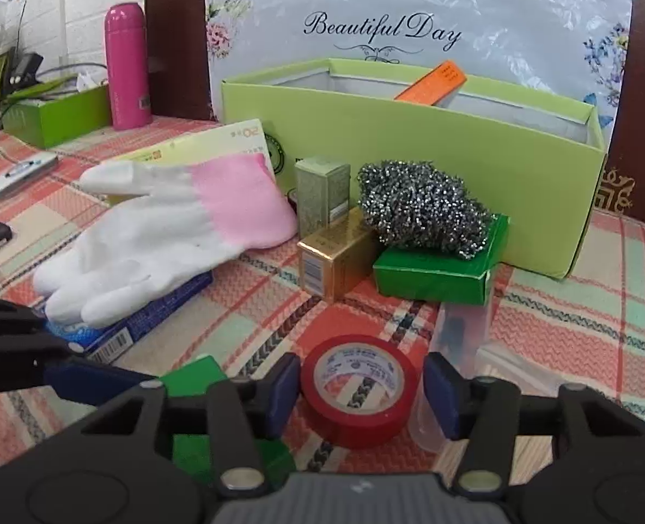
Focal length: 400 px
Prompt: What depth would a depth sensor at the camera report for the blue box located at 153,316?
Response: 19.6 cm

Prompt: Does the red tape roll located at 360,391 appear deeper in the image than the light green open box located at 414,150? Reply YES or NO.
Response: NO

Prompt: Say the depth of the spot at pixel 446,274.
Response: 18.9 cm

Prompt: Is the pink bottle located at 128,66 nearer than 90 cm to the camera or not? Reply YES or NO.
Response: YES

